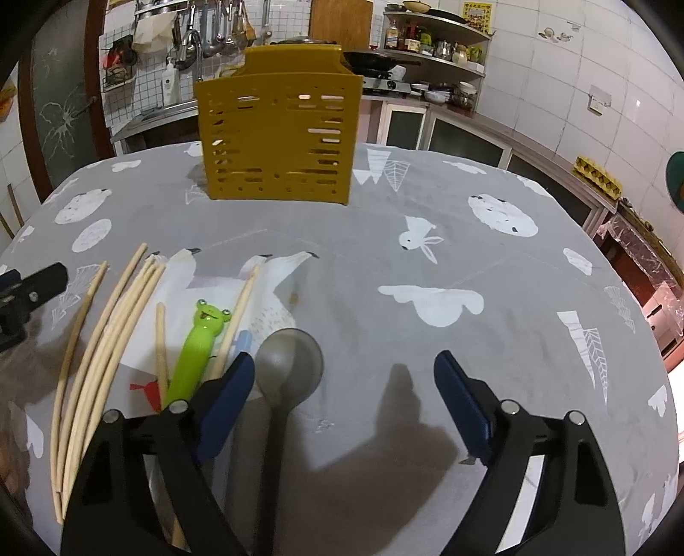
1. What distance is the surface at 335,64 from the camera at, in m? No need to be exact.
About 0.21 m.
2. What distance is the dark spoon at 289,368 from the camera at, in m? No need to be exact.
About 0.13 m.
3. What distance is the green frog-handled utensil at 199,351 from the camera at, in m? No need to be exact.
About 0.12 m.
4. What distance is the light blue utensil at 243,342 from the camera at, in m? No need to be exact.
About 0.14 m.
5. What distance is the surface at 471,480 from the camera at, in m? No need to be exact.
About 0.10 m.
6. What distance is the surface at 559,269 from the camera at, in m? No need to be exact.
About 0.23 m.
7. Where along the depth axis is the surface at 313,468, counting from the camera, in m? No need to be exact.
About 0.10 m.
